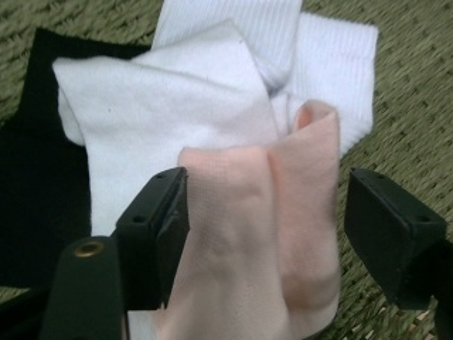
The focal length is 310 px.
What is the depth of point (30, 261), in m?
0.13
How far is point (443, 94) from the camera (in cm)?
18.8
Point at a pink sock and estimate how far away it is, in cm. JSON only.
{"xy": [271, 234], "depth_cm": 10.2}
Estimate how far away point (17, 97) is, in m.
0.15
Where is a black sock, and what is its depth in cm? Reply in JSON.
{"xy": [2, 191], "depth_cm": 12.5}
